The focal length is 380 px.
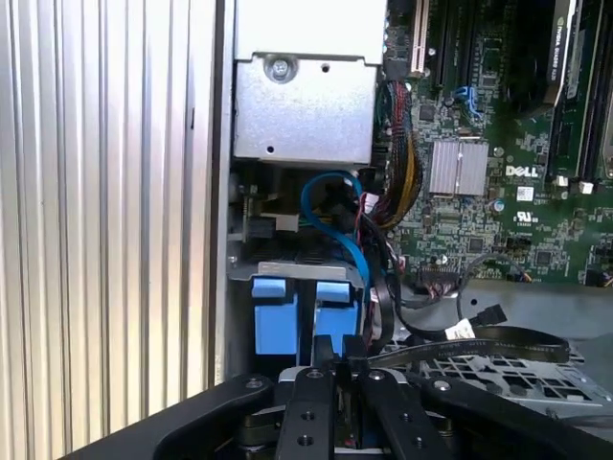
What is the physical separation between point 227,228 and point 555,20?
0.231 m

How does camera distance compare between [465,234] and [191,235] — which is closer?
[465,234]

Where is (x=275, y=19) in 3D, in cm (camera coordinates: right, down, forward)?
(-1.4, -9.3, 16.3)

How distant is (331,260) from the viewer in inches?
8.44

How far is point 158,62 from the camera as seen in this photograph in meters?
0.329

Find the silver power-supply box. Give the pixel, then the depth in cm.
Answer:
(302,106), 17.0 cm

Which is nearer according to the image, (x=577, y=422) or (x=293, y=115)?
(x=293, y=115)

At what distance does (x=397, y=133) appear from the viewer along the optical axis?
0.773 ft

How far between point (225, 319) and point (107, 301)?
0.236 m

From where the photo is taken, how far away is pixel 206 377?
364 mm

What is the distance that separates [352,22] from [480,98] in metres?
0.182

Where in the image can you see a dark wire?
(479, 343)

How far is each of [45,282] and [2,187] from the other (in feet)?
0.315

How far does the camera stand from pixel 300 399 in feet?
0.325

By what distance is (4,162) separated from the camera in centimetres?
34.4

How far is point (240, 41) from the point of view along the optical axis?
165 mm

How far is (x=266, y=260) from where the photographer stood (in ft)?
0.651

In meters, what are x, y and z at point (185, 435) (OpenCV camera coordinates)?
(-0.029, 0.047, 0.088)

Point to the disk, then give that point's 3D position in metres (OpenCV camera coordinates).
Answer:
(277, 329), at (-0.015, 0.048, 0.193)
